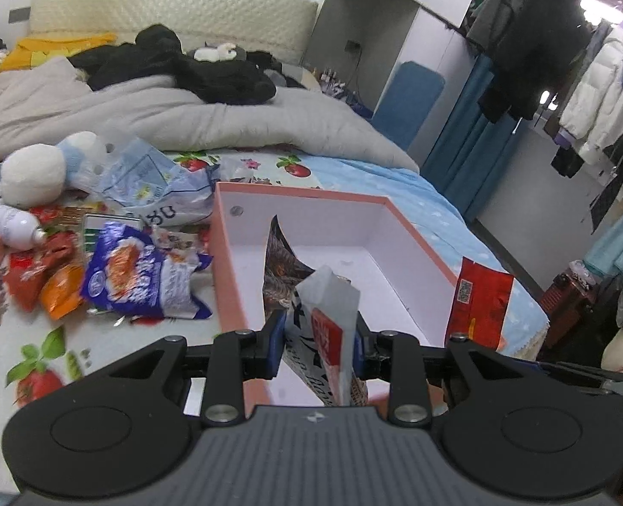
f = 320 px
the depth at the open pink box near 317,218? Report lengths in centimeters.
54.1 cm.
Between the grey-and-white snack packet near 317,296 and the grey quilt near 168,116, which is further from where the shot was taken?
The grey quilt.
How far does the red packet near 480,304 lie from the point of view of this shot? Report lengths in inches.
7.4 in.
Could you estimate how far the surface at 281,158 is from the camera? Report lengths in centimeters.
81.7 cm.
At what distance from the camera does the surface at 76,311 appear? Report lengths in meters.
0.324 m.
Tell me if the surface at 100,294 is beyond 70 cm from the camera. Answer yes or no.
No.
